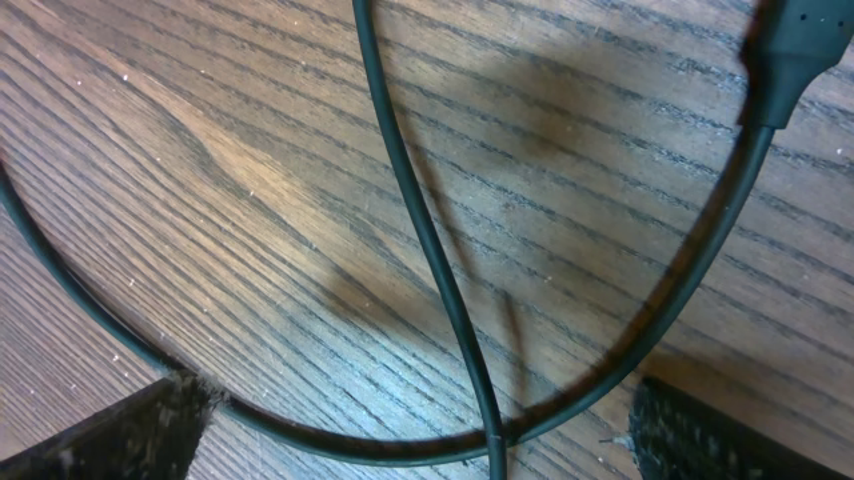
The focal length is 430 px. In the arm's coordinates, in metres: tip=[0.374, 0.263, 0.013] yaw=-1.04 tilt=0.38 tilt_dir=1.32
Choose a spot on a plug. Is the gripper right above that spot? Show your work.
Plug: at (795, 46)
Going straight down, the gripper lands at: (442, 360)
Error right in the picture ≈ 0.064 m
Error up in the picture ≈ 0.071 m
Picture right, in the arm's axes = (cos(yaw), sin(yaw)) = (cos(-1.04), sin(-1.04)) = (0.506, -0.862)
Picture up, in the arm's axes = (-sin(yaw), cos(yaw)) = (0.862, 0.506)
Move = error right × picture right + error up × picture up = 0.064 × (0.506, -0.862) + 0.071 × (0.862, 0.506) = (0.094, -0.019) m
New position = tip + move = (0.374, 0.263) + (0.094, -0.019) = (0.468, 0.244) m
Distance to move = √(0.094² + (-0.019)²) = 0.096 m
Lined up (within 0.02 m)? 0.096 ≥ 0.02, so no
